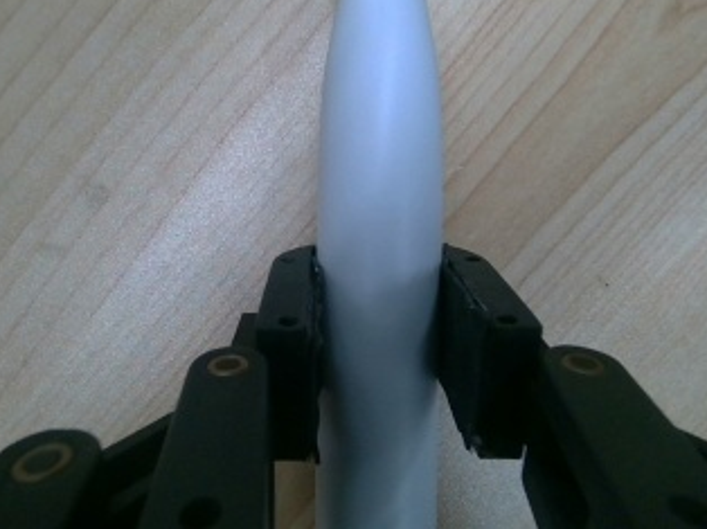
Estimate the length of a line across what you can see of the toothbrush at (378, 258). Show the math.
True size ≈ 2.1 cm
Edge pixels: (320, 258), (440, 258)
Size in the image = 440 - 320 = 120 px
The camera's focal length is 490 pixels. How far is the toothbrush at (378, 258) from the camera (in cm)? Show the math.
Distance from the camera = focal length · true size / size in the image = 490 · 2.1 / 120 = 8.6 cm
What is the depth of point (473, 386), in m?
0.07
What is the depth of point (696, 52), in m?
0.10
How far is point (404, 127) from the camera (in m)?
0.08
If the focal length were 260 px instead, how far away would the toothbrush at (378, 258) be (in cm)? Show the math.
Distance from the camera = focal length · true size / size in the image = 260 · 2.1 / 120 = 4.5 cm
